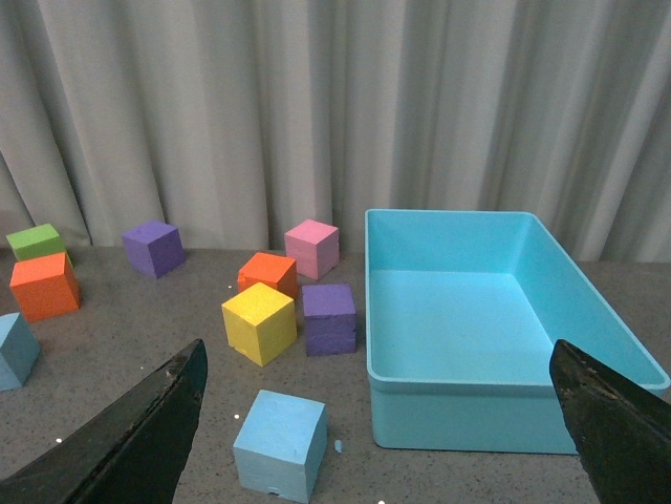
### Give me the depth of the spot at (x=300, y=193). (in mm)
The depth is 676 mm.

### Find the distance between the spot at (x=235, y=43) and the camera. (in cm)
Looks like 56.3 cm.

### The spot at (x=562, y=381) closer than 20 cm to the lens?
Yes

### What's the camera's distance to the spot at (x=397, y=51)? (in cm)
Depth: 56.7 cm.

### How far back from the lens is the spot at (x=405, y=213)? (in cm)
About 61.4 cm from the camera.

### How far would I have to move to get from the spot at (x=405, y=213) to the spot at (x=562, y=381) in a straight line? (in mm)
They're about 530 mm apart.

